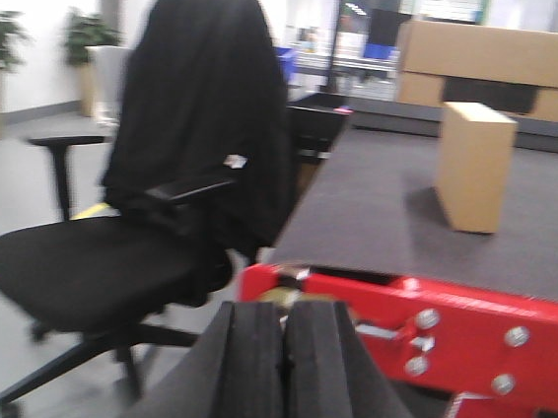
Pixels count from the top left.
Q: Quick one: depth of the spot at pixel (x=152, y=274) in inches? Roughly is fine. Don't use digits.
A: forty-four inches
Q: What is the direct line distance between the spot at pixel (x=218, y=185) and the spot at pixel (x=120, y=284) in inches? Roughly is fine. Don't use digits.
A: twelve inches
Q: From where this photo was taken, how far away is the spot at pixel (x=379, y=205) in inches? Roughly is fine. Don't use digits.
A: twenty-nine inches
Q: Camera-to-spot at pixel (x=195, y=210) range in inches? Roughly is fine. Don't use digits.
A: forty-six inches
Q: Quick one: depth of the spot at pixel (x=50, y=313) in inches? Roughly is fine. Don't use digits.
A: thirty-nine inches
